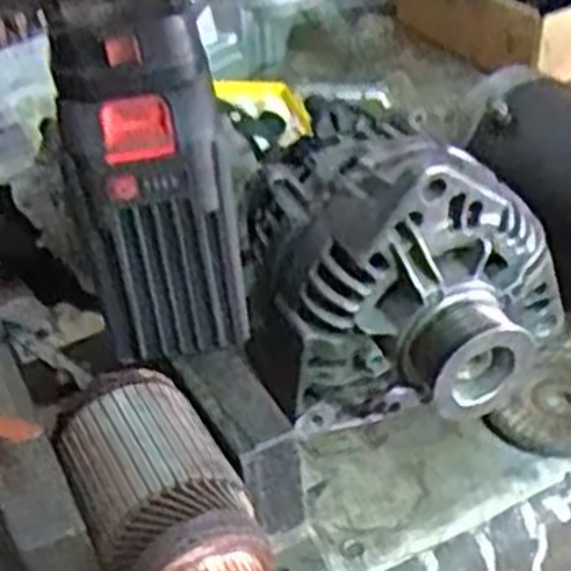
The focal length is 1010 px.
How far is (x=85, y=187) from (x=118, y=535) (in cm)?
15.7

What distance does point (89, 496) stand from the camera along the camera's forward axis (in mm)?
457

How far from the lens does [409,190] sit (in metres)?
0.508

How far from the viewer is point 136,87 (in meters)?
0.454

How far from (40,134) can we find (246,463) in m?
0.357

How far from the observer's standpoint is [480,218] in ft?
1.770

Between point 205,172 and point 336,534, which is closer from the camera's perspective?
point 205,172

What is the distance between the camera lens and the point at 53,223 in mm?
717

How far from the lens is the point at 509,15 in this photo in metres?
0.934

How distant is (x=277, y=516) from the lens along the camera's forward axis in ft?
1.680

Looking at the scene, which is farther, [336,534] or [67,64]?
[336,534]

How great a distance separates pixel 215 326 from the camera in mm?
531

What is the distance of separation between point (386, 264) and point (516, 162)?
0.212 meters

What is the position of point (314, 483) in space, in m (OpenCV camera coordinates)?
(0.017, 0.116, 0.582)

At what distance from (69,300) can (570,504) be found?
36.7 cm

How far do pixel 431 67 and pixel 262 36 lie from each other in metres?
0.166

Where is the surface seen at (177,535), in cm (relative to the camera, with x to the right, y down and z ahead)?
(-4.6, 10.7, 42.2)

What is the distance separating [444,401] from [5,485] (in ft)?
0.740

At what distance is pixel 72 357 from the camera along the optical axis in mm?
678

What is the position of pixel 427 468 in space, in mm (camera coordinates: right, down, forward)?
(84, 109, 587)
